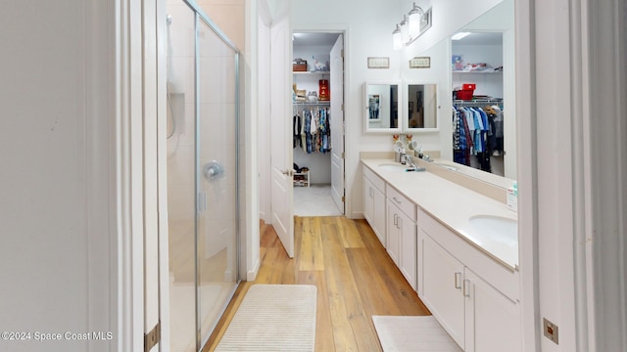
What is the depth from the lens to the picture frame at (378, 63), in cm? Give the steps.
Edges: (367, 62), (389, 62)
Physical span across the line of sight ≈ 30.8 cm
Span in the image = 389 − 367 = 22 px
Focal length ≈ 340 px
Distance = focal length × physical span ÷ span in the image = 340 × 30.8 ÷ 22 = 476.0 cm
